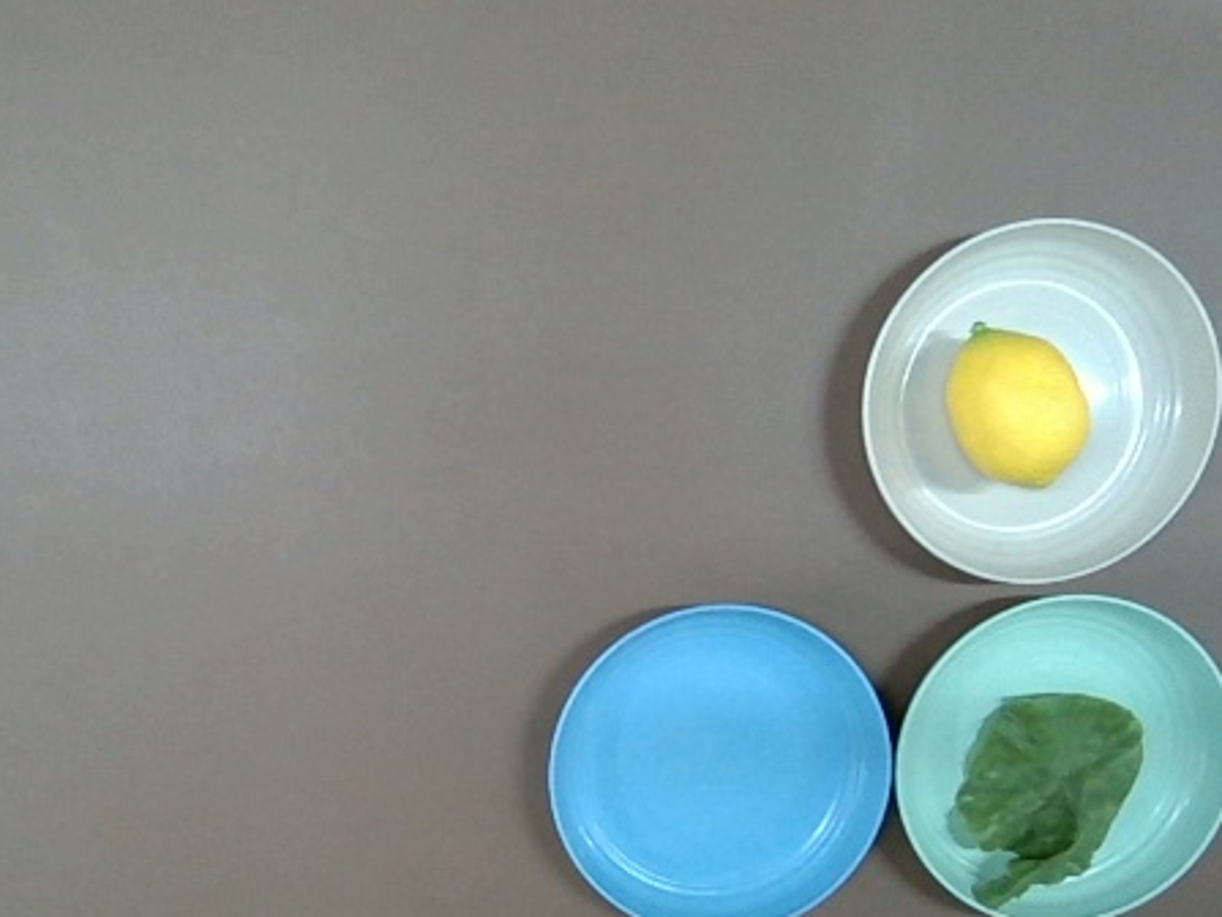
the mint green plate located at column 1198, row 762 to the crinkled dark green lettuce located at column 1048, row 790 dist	8.8 centimeters
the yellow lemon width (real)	7.3 centimeters
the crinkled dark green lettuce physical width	9.1 centimeters
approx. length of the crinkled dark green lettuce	13.5 centimeters
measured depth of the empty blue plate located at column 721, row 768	62.5 centimeters
